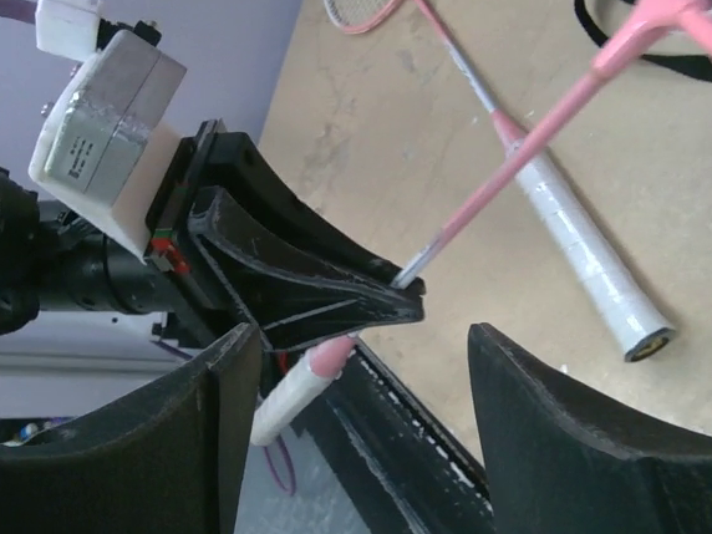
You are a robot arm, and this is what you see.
Is the gap between the camera and the surface at (x=496, y=335) smaller than 9.7 inches?
Yes
Is the surface at (x=477, y=223) or the surface at (x=568, y=182) the nearer one?
surface at (x=568, y=182)
Is the distance from the camera to the surface at (x=217, y=316) greater than the distance to the surface at (x=396, y=13)?
No
What's the length of the vector from the surface at (x=217, y=316) to the surface at (x=477, y=223), in inches? No need to be exact.
10
Please report the distance between the lens and the surface at (x=476, y=290). I need it in inches. No need to be exact.
16
Camera distance of the surface at (x=438, y=179), in inches? No need to be exact.
18
